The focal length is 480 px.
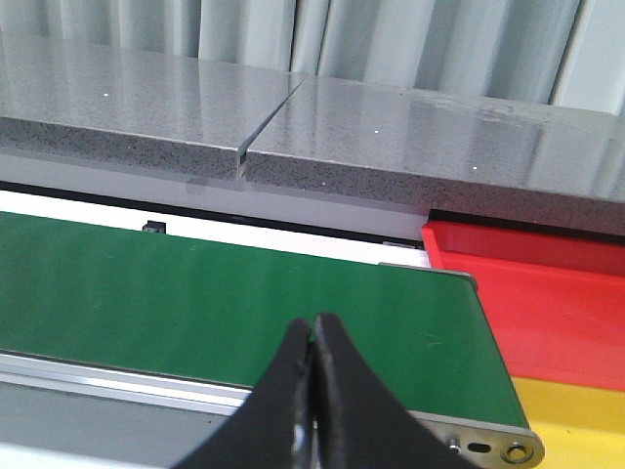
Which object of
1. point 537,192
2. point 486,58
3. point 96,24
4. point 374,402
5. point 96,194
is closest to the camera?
point 374,402

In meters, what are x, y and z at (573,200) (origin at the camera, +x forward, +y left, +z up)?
(0.515, -0.281, 0.024)

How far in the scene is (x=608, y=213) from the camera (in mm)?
518

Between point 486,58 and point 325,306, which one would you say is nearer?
point 325,306

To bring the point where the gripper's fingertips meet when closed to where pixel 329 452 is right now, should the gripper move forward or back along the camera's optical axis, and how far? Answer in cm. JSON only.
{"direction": "back", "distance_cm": 4.3}

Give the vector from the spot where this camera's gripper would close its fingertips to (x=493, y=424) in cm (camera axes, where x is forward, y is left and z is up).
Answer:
(13.4, -9.2, -7.2)

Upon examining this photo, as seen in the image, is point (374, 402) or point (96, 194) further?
point (96, 194)

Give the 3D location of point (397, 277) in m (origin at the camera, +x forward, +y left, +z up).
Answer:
(0.370, -0.068, -0.041)

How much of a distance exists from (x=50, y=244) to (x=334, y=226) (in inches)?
12.21

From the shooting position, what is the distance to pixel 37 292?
306 millimetres

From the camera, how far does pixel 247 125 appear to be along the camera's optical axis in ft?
2.025

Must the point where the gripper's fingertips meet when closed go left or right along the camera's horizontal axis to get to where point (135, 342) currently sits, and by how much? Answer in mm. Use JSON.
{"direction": "left", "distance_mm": 102}

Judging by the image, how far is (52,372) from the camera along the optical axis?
0.259 meters

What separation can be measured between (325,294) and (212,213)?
0.924 feet

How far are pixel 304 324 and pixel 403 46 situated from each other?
1065 millimetres

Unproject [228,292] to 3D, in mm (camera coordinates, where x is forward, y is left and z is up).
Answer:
(328, 55, -47)

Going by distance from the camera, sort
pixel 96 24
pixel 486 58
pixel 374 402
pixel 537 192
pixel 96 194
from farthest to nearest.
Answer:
1. pixel 96 24
2. pixel 486 58
3. pixel 96 194
4. pixel 537 192
5. pixel 374 402

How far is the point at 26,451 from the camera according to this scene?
28.6 centimetres

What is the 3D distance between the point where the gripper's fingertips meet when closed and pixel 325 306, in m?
0.211

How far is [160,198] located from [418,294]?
1.158ft

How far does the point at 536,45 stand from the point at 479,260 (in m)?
0.711

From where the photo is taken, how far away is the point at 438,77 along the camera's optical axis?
1.102m

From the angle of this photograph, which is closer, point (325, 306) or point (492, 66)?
point (325, 306)

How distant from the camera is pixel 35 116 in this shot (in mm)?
545

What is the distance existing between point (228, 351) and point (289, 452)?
22.4cm

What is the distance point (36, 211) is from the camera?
1.799 ft

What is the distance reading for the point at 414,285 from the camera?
14.29 inches
